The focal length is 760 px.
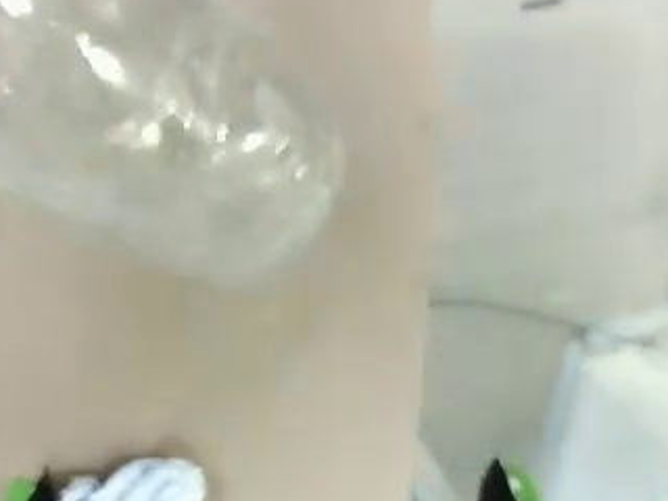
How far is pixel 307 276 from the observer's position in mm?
248

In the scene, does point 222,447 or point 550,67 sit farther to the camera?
point 550,67

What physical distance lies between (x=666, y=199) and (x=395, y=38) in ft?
4.613

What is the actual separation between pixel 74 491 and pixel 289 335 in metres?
0.093

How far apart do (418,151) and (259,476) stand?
132 mm

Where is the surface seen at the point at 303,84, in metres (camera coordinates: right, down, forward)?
(-0.008, -0.048, 0.220)

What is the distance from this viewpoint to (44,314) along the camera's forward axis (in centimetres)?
22.0

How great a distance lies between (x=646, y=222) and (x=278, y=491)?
1.360m

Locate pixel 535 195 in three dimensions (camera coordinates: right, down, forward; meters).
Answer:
(0.362, -0.100, 1.342)

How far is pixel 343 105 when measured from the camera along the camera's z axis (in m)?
0.227

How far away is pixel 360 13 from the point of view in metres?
0.217

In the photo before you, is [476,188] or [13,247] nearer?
[13,247]

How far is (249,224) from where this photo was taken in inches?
9.15

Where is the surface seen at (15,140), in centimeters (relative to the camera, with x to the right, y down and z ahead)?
(-8.6, -3.1, 19.6)

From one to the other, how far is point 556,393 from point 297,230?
1.454m

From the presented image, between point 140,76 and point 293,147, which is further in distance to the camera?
point 293,147

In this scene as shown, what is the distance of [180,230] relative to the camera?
0.225m

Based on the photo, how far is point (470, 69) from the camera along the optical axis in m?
1.192

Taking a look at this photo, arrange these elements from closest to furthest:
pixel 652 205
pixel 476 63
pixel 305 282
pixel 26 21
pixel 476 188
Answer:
1. pixel 26 21
2. pixel 305 282
3. pixel 476 63
4. pixel 476 188
5. pixel 652 205

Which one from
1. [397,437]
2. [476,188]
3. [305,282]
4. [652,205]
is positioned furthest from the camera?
[652,205]

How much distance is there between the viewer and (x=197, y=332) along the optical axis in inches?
9.52

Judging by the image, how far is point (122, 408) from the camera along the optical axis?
0.244 m

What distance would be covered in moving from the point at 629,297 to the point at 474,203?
0.479 meters
